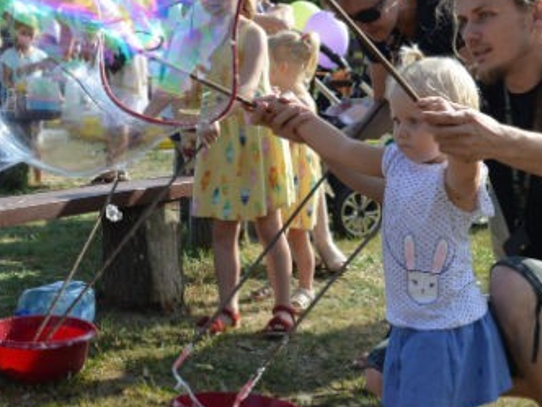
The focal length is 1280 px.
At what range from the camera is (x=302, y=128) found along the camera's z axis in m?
3.17

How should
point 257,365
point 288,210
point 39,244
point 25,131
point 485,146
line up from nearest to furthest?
1. point 485,146
2. point 25,131
3. point 257,365
4. point 288,210
5. point 39,244

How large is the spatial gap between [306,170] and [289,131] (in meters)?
2.56

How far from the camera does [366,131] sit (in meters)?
4.21

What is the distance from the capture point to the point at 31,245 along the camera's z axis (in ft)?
23.3

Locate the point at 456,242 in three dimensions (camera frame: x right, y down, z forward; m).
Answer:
(0.44, 0.09, 3.04)

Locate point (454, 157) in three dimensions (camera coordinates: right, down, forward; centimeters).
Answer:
(39, -10, 274)

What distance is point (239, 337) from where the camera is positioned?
5.10 m

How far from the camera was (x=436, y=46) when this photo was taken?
417 centimetres

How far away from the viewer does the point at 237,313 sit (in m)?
5.28

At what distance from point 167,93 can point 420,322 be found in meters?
1.01

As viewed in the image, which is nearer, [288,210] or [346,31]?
[288,210]

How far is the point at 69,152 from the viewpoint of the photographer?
12.3 ft

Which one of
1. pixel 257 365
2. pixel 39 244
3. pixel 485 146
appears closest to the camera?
pixel 485 146

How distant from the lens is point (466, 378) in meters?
2.94

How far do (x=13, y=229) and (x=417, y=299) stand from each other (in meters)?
5.11

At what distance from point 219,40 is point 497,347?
1124 millimetres

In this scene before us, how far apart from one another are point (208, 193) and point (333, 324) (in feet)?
2.47

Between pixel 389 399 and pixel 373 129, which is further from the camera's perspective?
pixel 373 129

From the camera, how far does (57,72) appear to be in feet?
11.9

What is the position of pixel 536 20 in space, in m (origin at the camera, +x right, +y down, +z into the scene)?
(0.64, -0.44, 3.10)

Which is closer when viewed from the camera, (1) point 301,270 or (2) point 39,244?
(1) point 301,270

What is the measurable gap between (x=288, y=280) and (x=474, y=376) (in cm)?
228
